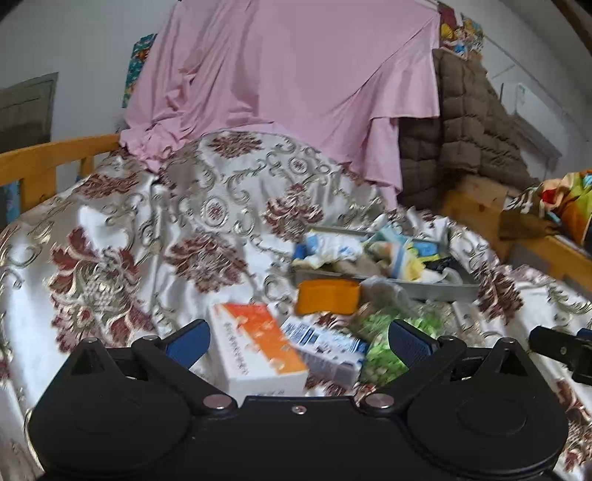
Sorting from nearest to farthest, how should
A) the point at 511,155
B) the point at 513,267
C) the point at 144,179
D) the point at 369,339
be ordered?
the point at 369,339, the point at 144,179, the point at 513,267, the point at 511,155

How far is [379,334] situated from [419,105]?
0.840 m

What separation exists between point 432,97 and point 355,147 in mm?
380

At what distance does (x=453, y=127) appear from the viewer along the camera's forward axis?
0.724 m

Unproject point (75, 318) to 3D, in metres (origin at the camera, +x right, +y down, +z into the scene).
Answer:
(-0.215, 0.061, 0.196)

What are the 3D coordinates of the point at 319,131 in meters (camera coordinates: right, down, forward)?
(0.086, -0.516, 1.080)

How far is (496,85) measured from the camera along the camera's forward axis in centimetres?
117.2

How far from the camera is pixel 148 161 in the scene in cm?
66.4

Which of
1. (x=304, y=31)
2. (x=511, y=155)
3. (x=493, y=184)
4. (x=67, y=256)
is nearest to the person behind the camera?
(x=67, y=256)

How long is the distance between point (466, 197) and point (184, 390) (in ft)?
2.974

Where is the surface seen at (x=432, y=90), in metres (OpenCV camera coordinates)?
(0.465, -0.574, 0.759)

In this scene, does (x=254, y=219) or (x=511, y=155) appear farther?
(x=511, y=155)

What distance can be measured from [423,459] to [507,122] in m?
1.233

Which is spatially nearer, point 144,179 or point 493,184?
point 144,179

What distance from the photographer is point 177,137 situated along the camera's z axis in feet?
2.898

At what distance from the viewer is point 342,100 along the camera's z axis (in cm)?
106.2

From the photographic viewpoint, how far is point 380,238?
1.925 ft

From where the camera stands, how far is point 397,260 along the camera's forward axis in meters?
0.465

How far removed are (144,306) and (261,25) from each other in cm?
119.7

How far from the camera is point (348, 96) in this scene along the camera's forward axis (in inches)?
41.71

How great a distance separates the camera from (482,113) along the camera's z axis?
0.673m

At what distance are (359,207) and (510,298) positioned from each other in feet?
1.543

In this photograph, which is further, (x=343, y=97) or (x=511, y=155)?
(x=343, y=97)
